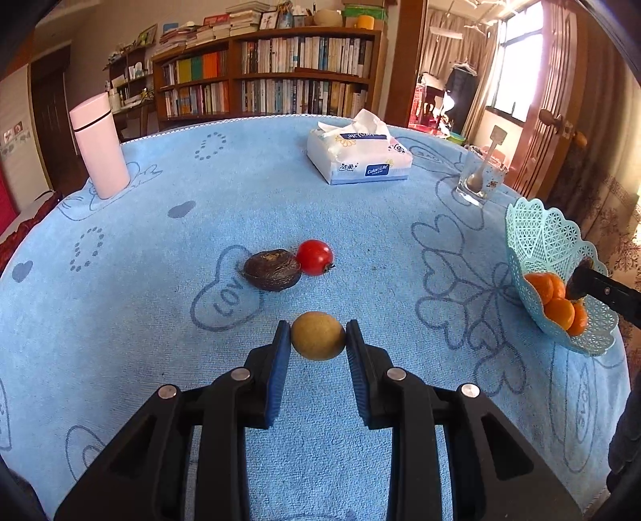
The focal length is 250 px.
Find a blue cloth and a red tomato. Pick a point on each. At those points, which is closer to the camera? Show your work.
Blue cloth: at (160, 361), depth ≈ 13.6 cm
Red tomato: at (315, 257), depth ≈ 18.8 cm
Comparison: 13.6 < 18.8
Answer: blue cloth
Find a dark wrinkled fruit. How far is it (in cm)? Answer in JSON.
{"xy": [273, 269], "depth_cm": 17.1}
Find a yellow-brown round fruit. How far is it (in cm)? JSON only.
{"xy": [317, 336], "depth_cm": 11.0}
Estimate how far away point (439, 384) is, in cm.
14.2
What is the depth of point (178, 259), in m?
0.194
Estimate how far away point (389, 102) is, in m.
1.093
